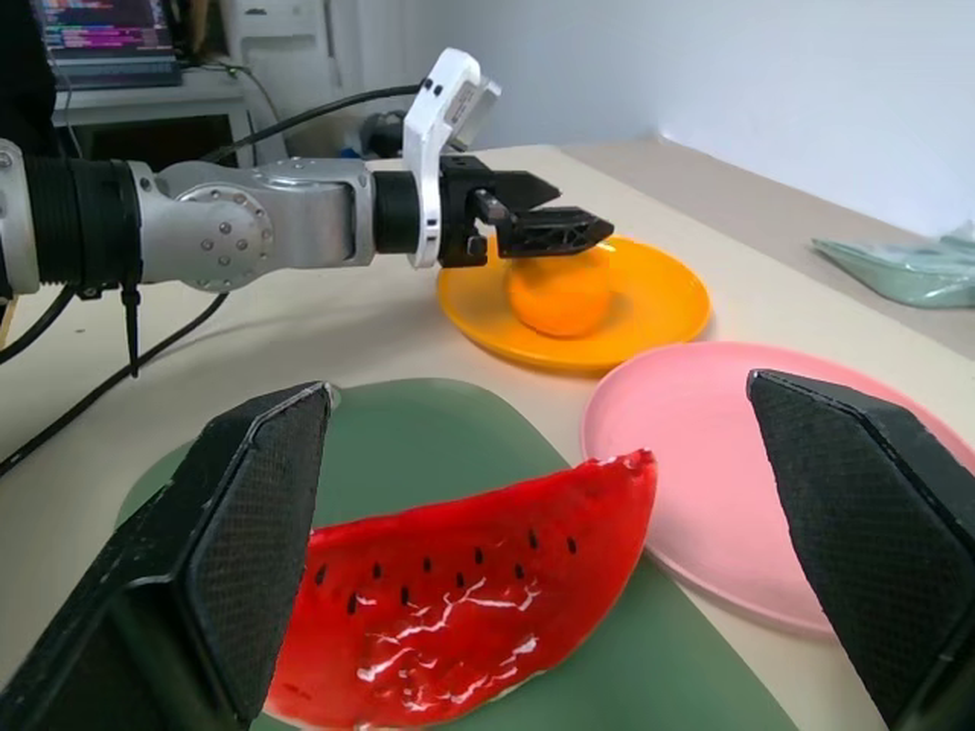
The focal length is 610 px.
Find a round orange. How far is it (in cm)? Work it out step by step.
Position in the image: (561, 297)
Opposite edges: (510, 306), (614, 287)
Span in the image = sqrt((614 - 510)**2 + (306 - 287)**2) = 106 px
Physical span ~ 7.0 cm
Distance from the camera = focal length * physical span / span in the image = 610 * 7.0 / 106 = 40.3 cm
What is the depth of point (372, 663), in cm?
18.4
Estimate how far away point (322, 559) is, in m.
0.170
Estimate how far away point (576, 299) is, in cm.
39.1
